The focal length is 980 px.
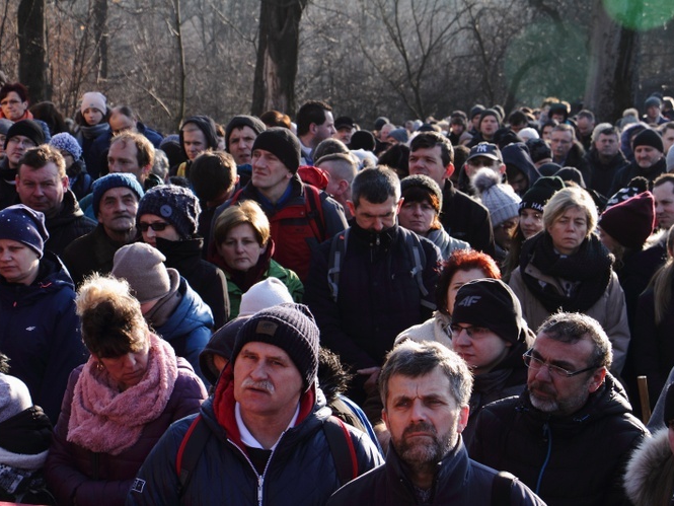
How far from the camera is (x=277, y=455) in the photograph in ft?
10.9

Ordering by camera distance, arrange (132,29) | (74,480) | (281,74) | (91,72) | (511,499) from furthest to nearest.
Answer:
(132,29)
(91,72)
(281,74)
(74,480)
(511,499)

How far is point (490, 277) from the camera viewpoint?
5.08 meters

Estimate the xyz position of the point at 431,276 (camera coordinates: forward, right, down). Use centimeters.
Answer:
(583, 56, 14)

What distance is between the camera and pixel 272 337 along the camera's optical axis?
343 centimetres

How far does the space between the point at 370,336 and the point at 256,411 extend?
249 cm

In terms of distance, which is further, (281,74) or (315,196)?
(281,74)

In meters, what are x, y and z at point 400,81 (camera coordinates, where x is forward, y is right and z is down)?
(28.01, 1.83, -4.90)

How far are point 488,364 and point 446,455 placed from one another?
133cm

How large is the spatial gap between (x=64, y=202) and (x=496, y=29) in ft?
92.0

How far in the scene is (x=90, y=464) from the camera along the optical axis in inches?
156

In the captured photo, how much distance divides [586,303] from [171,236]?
2.53 meters

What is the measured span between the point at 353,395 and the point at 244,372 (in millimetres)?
2530

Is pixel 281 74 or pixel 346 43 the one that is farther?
pixel 346 43

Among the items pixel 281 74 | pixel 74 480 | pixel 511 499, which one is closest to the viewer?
pixel 511 499

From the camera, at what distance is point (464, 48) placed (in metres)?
37.5

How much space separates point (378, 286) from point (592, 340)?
197 cm

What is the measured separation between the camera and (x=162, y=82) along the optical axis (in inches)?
970

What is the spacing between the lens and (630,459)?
146 inches

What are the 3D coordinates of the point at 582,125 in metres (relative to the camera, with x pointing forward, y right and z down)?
(16.61, 4.15, -2.16)

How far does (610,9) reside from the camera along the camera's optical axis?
22962mm

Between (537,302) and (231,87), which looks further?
(231,87)

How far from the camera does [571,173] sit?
9619 mm
